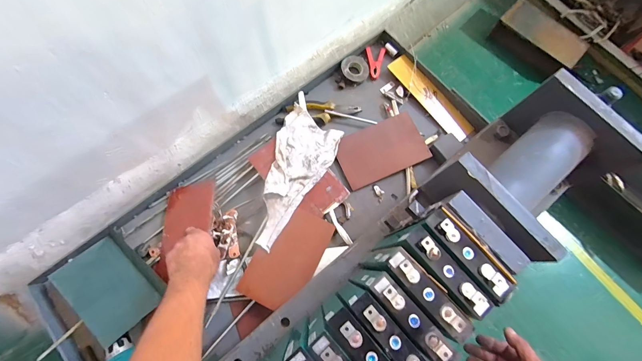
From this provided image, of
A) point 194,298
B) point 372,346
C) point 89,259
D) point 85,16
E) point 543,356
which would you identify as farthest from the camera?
point 543,356

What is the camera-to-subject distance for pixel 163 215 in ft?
2.30

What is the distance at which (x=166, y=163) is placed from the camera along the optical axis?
1.29 metres

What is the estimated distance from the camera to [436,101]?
0.79 metres

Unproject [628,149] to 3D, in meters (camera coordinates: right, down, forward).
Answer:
(0.516, -0.052, 0.494)

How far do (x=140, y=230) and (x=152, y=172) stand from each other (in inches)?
26.60

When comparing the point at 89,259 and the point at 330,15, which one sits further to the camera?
the point at 330,15

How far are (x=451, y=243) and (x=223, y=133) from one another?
3.848ft

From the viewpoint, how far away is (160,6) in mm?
806

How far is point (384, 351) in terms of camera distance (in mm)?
361

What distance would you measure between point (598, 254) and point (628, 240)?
0.13 metres

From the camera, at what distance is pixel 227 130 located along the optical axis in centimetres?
135.2

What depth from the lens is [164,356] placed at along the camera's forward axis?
310 mm

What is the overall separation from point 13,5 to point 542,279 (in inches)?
79.32

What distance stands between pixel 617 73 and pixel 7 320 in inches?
129.94

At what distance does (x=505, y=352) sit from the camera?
49.4 centimetres

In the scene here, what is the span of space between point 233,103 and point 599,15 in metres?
1.93

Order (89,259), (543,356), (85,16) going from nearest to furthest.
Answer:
(89,259) < (85,16) < (543,356)

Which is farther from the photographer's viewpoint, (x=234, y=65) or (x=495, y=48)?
(x=495, y=48)

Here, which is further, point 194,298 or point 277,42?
point 277,42

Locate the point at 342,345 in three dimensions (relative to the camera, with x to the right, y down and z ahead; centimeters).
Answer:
(2.6, 20.1, 36.1)

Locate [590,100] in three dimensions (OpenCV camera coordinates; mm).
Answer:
(452, -134, 494)

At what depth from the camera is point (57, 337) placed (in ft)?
1.98
